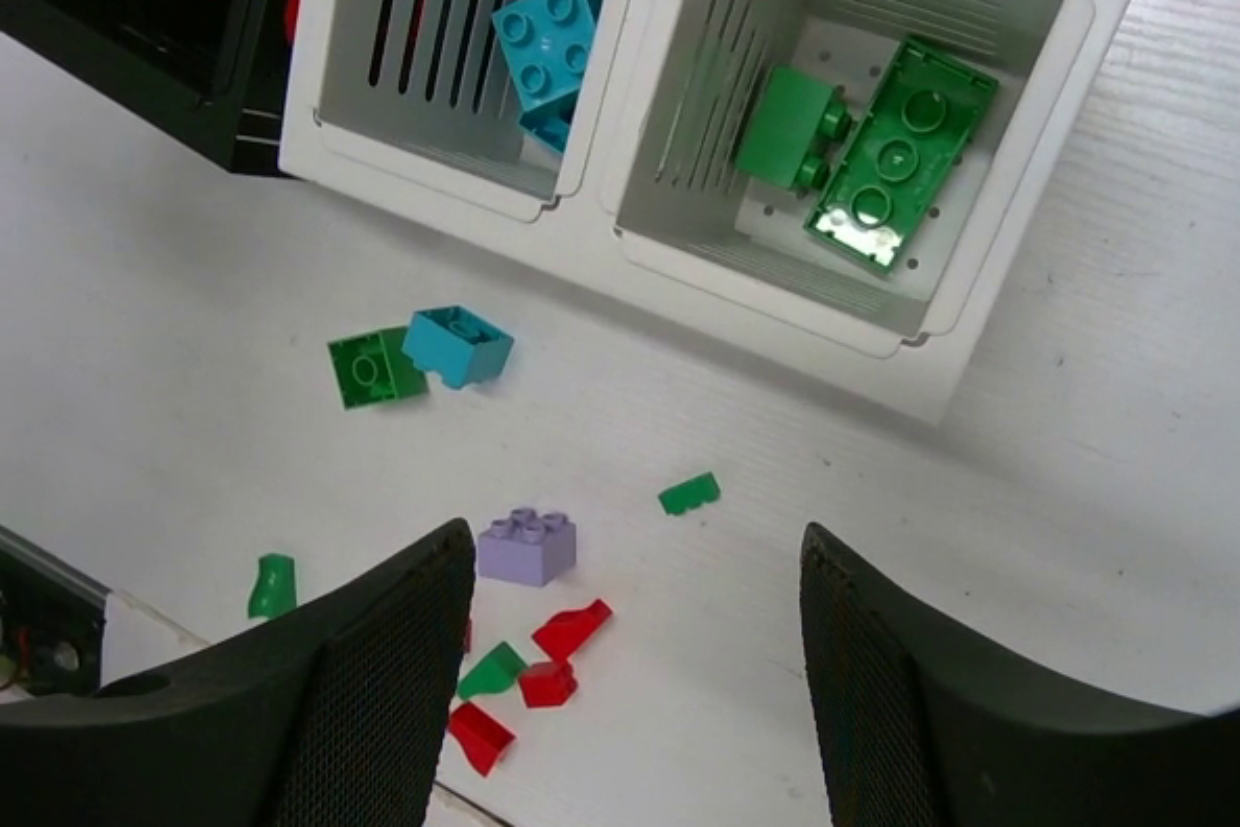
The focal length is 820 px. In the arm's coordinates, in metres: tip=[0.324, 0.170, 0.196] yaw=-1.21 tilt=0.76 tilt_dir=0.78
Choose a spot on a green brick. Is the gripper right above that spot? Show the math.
Green brick: at (930, 103)
Spot straight below the gripper: (823, 401)
Error right in the picture ≈ 0.035 m
Error up in the picture ≈ 0.101 m
Picture right, in the arm's axes = (cos(yaw), sin(yaw)) = (cos(-1.21), sin(-1.21)) = (0.353, -0.936)
Picture up, in the arm's axes = (-sin(yaw), cos(yaw)) = (0.936, 0.353)
Move = error right × picture right + error up × picture up = 0.035 × (0.353, -0.936) + 0.101 × (0.936, 0.353) = (0.107, 0.003) m
Goal = tip + move = (0.324, 0.170) + (0.107, 0.003) = (0.431, 0.173) m
Length of the move = √(0.107² + 0.003²) = 0.107 m
Lined up (within 0.02 m)? 0.107 ≥ 0.02, so no
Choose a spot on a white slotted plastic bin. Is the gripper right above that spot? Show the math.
White slotted plastic bin: at (648, 218)
Spot straight below the gripper: (823, 401)
Error right in the picture ≈ -0.027 m
Error up in the picture ≈ 0.062 m
Picture right, in the arm's axes = (cos(yaw), sin(yaw)) = (cos(-1.21), sin(-1.21)) = (0.353, -0.936)
Picture up, in the arm's axes = (-sin(yaw), cos(yaw)) = (0.936, 0.353)
Move = error right × picture right + error up × picture up = -0.027 × (0.353, -0.936) + 0.062 × (0.936, 0.353) = (0.049, 0.047) m
Goal = tip + move = (0.324, 0.170) + (0.049, 0.047) = (0.373, 0.217) m
Length of the move = √(0.049² + 0.047²) = 0.068 m
Lined up (within 0.02 m)? 0.068 ≥ 0.02, so no
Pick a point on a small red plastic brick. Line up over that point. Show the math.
Small red plastic brick: at (568, 629)
Spot straight below the gripper: (823, 401)
Error right in the picture ≈ -0.106 m
Error up in the picture ≈ -0.109 m
Picture right, in the arm's axes = (cos(yaw), sin(yaw)) = (cos(-1.21), sin(-1.21)) = (0.353, -0.936)
Picture up, in the arm's axes = (-sin(yaw), cos(yaw)) = (0.936, 0.353)
Move = error right × picture right + error up × picture up = -0.106 × (0.353, -0.936) + (-0.109) × (0.936, 0.353) = (-0.139, 0.061) m
Goal = tip + move = (0.324, 0.170) + (-0.139, 0.061) = (0.185, 0.231) m
Length of the move = √((-0.139)² + 0.061²) = 0.152 m
Lined up already (within 0.02 m)? 0.152 ≥ 0.02, so no
